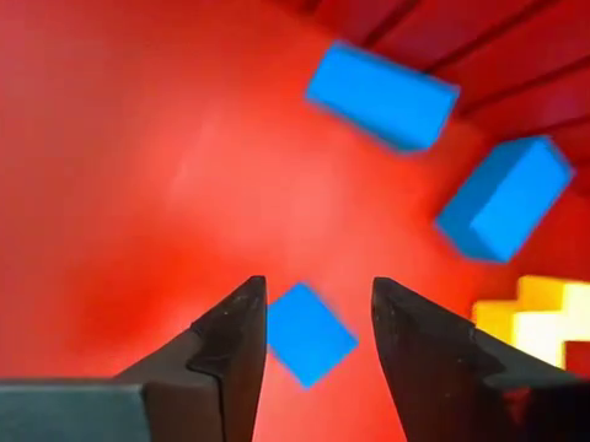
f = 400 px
(1) How far is it, along the gripper's heading, from the fingertips to the small blue block at (306,334)?
Solution: 5.2 centimeters.
(2) quick one: wrist camera frame, up or down for the fingers to point at the yellow block at (536,322)
Solution: Down in the wrist-cam view.
(3) What's the sideways correction so the jaws line up with the yellow block at (536,322)?
Solution: I'd say 11.7 centimeters to the right.
(4) Is the small blue block at (306,334) on the gripper's line, within 2 centimeters? (yes/no)
Solution: No
(5) Quick check: fingertips to the yellow block at (536,322), along the approach axis, how far?
Solution: Approx. 7.4 centimeters.
